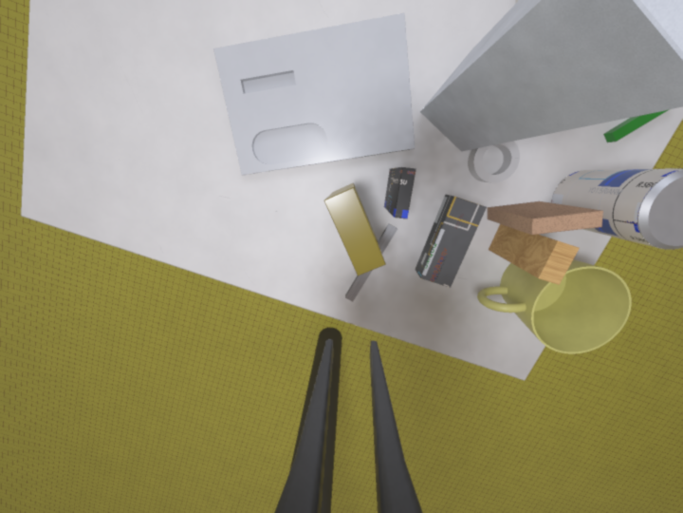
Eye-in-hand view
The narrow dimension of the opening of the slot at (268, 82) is 14 mm.
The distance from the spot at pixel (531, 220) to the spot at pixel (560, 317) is 175 mm.
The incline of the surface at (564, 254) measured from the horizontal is 0°.
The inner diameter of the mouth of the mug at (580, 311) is 94 mm.
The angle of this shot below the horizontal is 74°.
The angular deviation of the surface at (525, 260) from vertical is 0°.
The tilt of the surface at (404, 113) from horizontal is 0°.
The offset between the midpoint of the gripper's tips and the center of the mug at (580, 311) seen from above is 243 mm.
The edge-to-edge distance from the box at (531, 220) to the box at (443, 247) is 16 mm.
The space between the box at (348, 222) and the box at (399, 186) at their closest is 23 mm.
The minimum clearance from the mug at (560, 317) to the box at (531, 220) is 42 mm.
